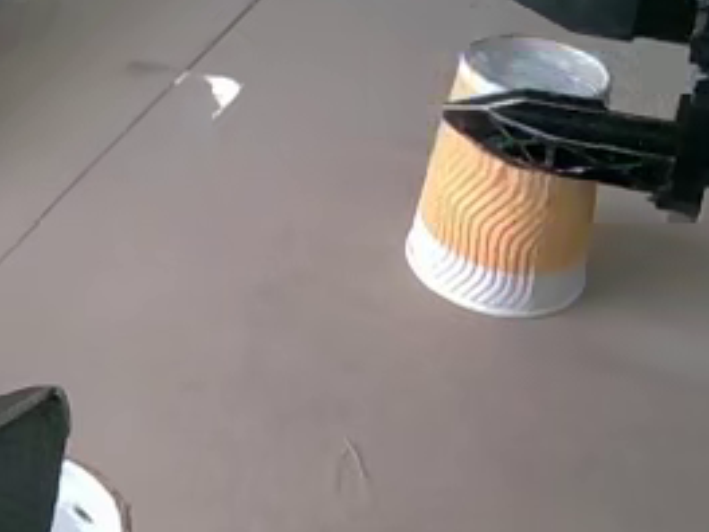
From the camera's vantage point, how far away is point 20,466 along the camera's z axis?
8.7 cm

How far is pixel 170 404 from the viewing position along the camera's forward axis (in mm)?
338

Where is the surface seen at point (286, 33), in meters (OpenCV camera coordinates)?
(-0.035, -0.120, 0.565)

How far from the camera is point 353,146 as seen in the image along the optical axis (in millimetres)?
477

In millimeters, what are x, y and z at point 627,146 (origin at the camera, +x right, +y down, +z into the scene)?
(82, -36, 326)

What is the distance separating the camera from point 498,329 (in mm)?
384

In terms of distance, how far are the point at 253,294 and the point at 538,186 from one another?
0.108m

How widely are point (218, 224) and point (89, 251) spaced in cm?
5.1

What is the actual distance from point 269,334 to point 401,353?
46 mm

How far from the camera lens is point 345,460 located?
1.066ft

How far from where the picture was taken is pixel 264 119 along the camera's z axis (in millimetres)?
490

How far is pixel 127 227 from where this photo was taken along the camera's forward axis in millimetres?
413

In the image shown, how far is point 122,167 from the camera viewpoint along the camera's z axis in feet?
1.462

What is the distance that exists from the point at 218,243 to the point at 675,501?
192mm

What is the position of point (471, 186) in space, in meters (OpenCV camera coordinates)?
(0.041, -0.027, 0.372)

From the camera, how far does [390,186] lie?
0.453 metres

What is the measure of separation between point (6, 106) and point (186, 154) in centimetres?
8.8
